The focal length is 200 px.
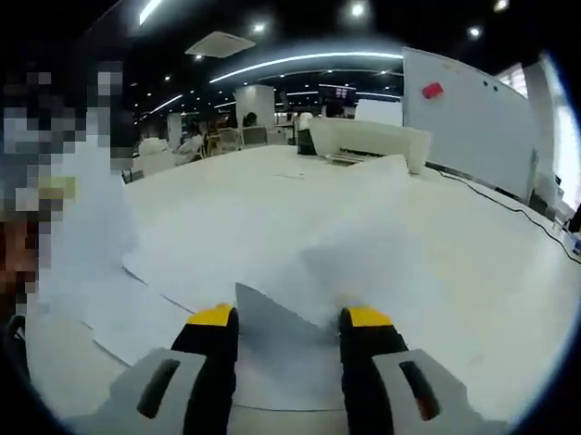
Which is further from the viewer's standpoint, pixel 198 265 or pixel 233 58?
pixel 233 58

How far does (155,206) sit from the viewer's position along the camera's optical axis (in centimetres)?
29.6

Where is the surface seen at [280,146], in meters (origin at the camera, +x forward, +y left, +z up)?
(1.028, 0.056, 0.391)

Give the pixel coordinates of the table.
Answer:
[511,303]

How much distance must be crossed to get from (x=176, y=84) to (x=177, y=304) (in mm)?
5361

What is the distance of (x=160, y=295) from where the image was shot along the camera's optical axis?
12.6 cm

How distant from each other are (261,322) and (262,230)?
5.16 inches

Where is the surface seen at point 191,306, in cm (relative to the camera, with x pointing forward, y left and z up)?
(12.2, 7.4, -6.7)

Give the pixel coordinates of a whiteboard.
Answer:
[470,113]

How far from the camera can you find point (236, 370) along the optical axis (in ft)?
0.269

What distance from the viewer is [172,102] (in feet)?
12.607

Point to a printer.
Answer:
(367, 141)

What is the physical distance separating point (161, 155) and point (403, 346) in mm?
2163

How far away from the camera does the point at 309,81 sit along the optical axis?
4.295m

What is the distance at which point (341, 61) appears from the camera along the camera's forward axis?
10.561 feet

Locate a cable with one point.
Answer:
(516, 210)

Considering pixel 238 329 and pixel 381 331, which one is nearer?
pixel 381 331

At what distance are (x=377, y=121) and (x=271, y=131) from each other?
2.525 m

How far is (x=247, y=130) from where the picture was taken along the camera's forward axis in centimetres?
263.4

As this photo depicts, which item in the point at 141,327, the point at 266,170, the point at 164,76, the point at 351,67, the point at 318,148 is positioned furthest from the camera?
the point at 351,67

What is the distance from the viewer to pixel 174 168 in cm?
61.7

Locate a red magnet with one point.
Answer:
(433, 89)
